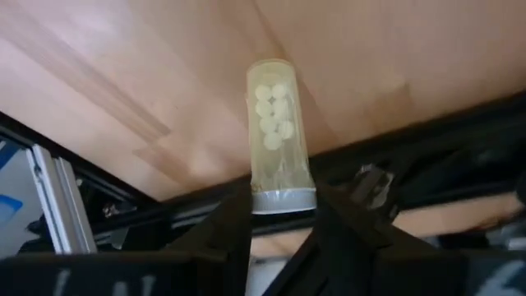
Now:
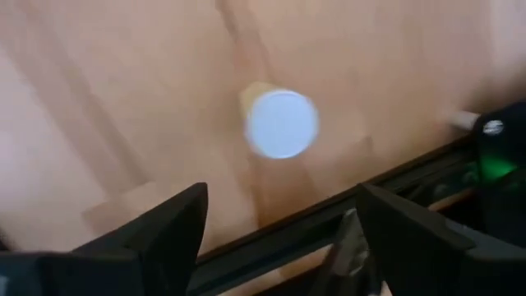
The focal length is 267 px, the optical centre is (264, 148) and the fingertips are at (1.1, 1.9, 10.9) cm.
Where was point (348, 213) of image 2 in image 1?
[362, 170]
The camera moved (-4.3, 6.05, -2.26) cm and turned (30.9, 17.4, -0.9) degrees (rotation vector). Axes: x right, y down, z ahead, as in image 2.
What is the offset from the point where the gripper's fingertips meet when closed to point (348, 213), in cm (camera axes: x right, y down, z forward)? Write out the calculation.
Match in image 1: (362, 170)
Lens distortion: small
Corrected for the turn = (362, 170) rotated by (-30.9, -17.4, 0.9) degrees = (284, 334)
Parallax in y = 334 - 213 = 121 px
Pixels from centre = 334 - 148 = 186 px
Depth = (focal length × move down - pixels from centre × move ahead) / parallax = (267 × 6.05 - 186 × (-2.26)) / 121 = (1615.35 - (-420.36)) / 121 = 2035.71 / 121 = 16.8 cm
Right of the camera = (x - centre x) × depth / focal length = (348 - 264) × 16.8 / 267 = 5.3 cm
Down from the camera = (y - centre y) × depth / focal length = (213 - 148) × 16.8 / 267 = 4.1 cm
From the fingertips = (right, down, depth) - fingertips = (5.3, 4.1, 16.8) - (1.1, 1.9, 10.9) = (4.2, 2.2, 5.9) cm
Is that point where the fingertips would close? no
